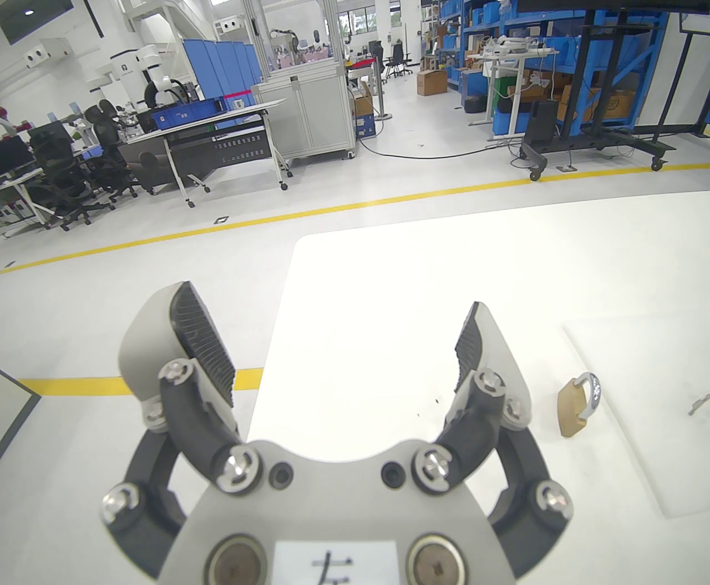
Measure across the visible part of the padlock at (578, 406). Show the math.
True size: about 4.7 cm
Endpoints: (578, 377), (578, 431)
Apparent size = 431 - 377 = 54 px
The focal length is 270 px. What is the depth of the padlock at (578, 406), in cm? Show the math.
Depth = focal length * true size / apparent size = 270 * 4.7 / 54 = 23.5 cm
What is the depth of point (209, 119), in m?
2.27
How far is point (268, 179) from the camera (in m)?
2.91
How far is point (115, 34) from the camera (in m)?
4.51
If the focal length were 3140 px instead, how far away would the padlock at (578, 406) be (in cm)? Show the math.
Depth = focal length * true size / apparent size = 3140 * 4.7 / 54 = 273.3 cm
